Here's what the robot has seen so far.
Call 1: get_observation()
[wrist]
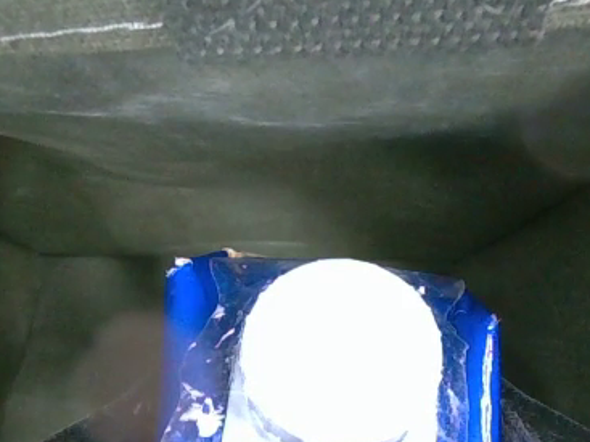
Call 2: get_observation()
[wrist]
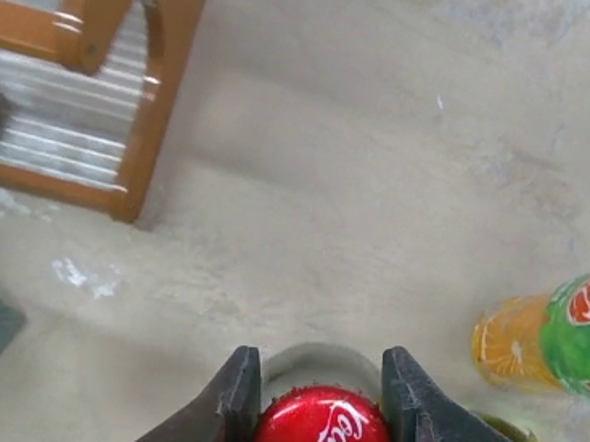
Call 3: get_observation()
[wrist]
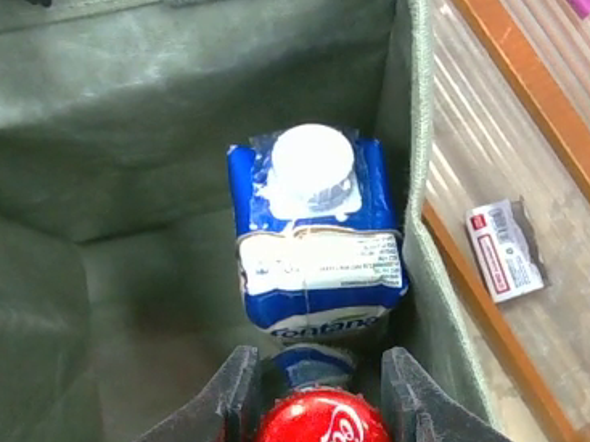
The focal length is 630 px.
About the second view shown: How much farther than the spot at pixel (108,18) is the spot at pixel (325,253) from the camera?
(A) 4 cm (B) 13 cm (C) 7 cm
B
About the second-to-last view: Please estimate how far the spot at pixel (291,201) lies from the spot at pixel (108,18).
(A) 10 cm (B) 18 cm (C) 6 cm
B
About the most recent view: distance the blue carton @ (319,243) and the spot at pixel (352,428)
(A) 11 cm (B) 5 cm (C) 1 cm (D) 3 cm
A
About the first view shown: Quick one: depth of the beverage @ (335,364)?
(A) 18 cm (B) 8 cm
B
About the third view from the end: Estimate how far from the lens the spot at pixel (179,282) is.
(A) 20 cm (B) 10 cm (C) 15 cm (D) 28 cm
B
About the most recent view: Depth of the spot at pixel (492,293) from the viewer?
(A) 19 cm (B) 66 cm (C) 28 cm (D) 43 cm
D
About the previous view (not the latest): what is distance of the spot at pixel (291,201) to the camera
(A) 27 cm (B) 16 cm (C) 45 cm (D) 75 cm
C
